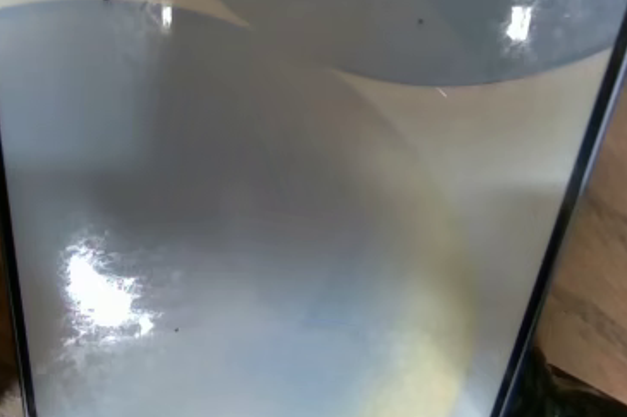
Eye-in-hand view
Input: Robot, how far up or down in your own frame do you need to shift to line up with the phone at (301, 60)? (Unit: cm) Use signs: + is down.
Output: -5.8
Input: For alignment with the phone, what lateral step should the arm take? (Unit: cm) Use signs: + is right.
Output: 0.7
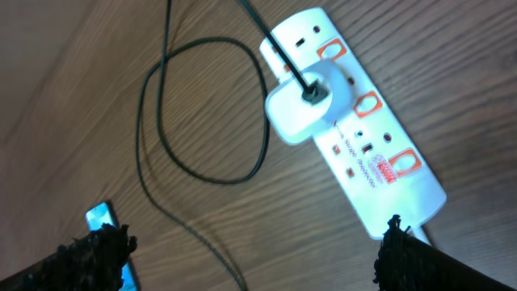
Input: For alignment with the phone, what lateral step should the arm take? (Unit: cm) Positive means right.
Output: -26.6
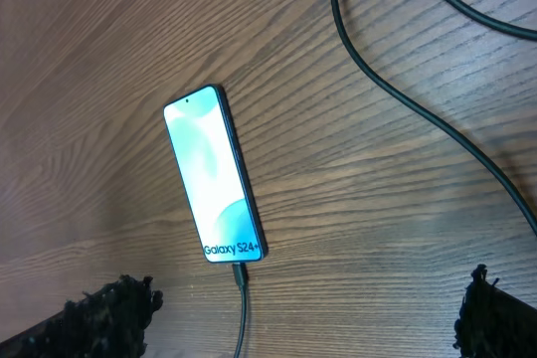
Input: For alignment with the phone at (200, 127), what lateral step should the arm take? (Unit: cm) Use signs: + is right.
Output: -9.8
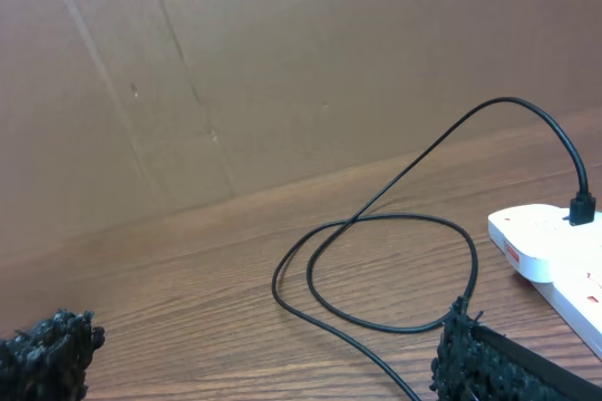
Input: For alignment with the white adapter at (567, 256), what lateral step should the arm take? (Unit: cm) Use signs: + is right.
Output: 21.6
